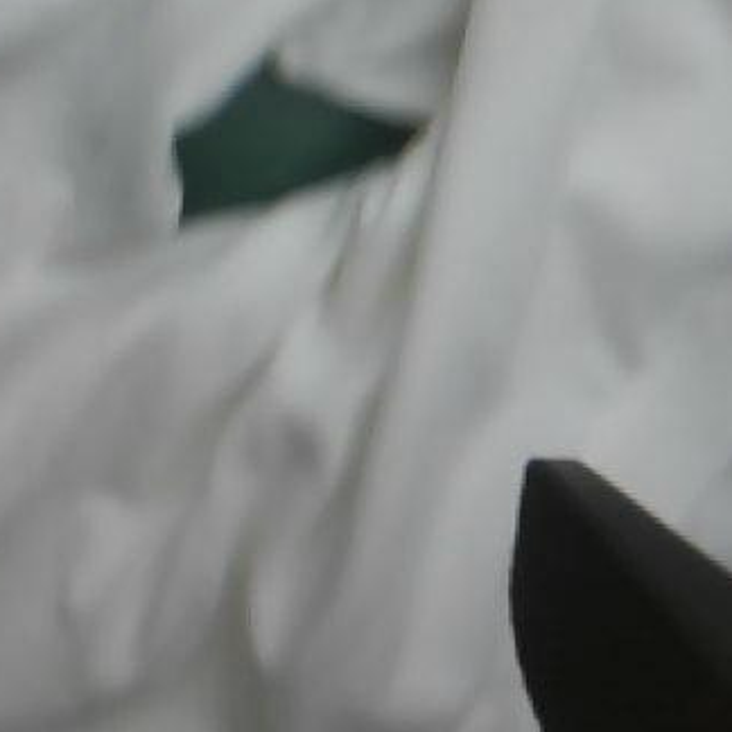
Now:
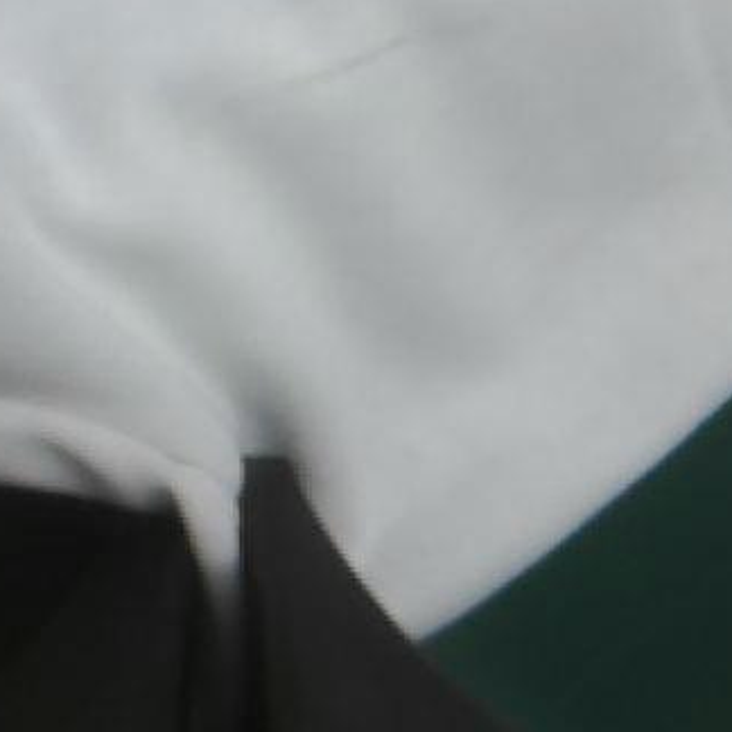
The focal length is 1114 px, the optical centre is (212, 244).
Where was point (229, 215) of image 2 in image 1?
[608, 404]
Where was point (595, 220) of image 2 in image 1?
out of view
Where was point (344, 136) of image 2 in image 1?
[673, 365]
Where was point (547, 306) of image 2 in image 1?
out of view
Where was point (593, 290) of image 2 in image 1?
out of view
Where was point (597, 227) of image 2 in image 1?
out of view
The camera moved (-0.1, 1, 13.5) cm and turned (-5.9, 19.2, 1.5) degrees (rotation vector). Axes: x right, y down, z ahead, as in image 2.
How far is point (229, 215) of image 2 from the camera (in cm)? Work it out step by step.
Same point in image 1: (608, 404)
Lens distortion: small
Corrected for the turn = (608, 404) rotated by (5.9, -19.2, -1.5) degrees = (220, 276)
Shift in y = 276 - 215 = 61 px
Pixels from centre = 276 - 244 = 32 px
Depth = (focal length · move down - pixels from centre · move ahead) / shift = (1114 · 1 - 32 · 13.5) / 61 = (1114 - 432) / 61 = 682 / 61 = 11.2 cm
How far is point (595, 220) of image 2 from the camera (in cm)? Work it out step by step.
Same point in image 1: out of view, so can't triangulate
Depth ≈ 15.0 cm
